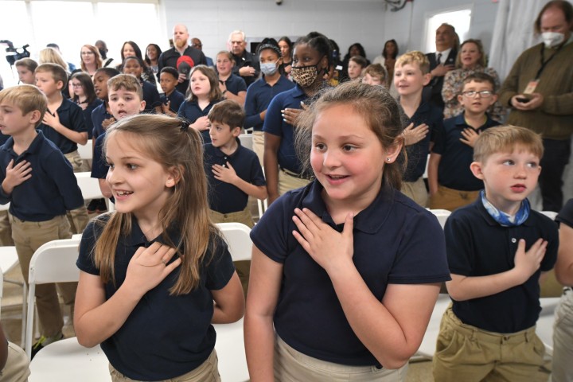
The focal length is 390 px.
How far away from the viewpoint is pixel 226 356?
1364mm

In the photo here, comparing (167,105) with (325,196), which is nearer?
(325,196)

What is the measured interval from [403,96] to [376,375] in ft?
5.72

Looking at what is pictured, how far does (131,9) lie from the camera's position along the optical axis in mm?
7539

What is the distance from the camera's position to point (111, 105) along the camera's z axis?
7.29 ft

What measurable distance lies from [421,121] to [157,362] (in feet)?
6.10

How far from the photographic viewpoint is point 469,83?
7.75ft

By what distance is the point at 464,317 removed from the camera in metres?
1.23

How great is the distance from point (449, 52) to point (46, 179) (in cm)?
433

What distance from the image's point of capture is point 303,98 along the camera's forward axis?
6.86 ft

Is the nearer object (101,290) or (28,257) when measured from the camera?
(101,290)

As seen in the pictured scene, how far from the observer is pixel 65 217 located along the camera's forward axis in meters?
2.04

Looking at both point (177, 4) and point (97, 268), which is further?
point (177, 4)

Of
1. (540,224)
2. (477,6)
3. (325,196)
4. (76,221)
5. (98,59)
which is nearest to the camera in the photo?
(325,196)

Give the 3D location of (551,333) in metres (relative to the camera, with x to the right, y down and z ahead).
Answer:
(1.00, 0.54, 1.49)

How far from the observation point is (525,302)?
1184 mm

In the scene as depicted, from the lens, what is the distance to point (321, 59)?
2.01m

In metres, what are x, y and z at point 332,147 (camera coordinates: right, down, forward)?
(0.09, -0.09, 0.81)

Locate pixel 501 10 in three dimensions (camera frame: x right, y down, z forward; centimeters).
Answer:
(182, -153, 333)

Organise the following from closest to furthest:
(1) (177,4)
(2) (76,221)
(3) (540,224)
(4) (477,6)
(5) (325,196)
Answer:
(5) (325,196) < (3) (540,224) < (2) (76,221) < (4) (477,6) < (1) (177,4)

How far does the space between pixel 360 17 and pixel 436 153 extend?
6.73 meters

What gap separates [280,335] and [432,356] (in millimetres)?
703

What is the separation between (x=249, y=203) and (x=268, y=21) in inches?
247
